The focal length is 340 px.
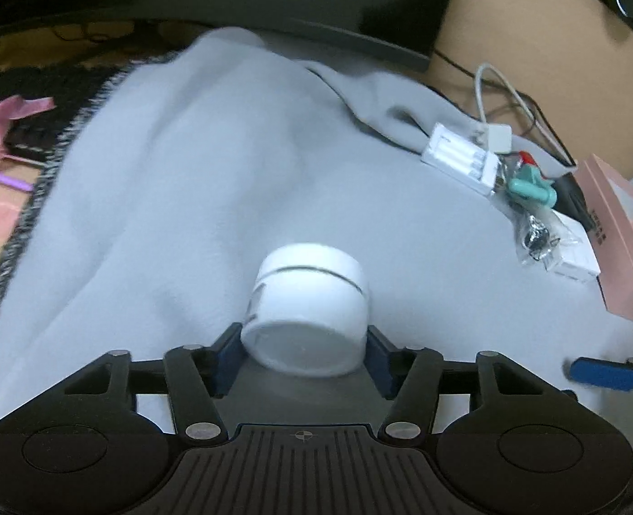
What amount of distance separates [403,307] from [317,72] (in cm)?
23.5

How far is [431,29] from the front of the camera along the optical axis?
0.244m

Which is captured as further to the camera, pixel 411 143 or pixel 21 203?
pixel 411 143

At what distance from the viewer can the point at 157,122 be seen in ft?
0.626

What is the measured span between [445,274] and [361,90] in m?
0.194

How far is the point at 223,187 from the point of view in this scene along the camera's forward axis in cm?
18.4

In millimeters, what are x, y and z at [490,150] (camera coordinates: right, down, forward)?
(194, -116, 326)

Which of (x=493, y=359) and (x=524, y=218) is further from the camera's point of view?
(x=524, y=218)

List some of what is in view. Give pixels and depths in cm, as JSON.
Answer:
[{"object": "white jar", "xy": [308, 310], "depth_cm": 11.7}, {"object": "grey cloth", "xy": [193, 205], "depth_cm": 17.6}]

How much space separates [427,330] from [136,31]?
0.482 m

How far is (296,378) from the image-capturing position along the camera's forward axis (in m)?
0.153

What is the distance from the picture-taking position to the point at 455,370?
0.087 meters

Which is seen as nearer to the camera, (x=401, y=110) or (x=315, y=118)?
(x=315, y=118)

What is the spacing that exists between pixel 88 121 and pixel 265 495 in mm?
253

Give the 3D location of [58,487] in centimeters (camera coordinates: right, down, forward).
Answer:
(-4.4, 4.1, 3.5)

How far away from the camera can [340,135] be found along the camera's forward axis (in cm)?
29.2

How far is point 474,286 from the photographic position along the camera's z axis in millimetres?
217

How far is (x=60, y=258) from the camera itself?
0.151 m
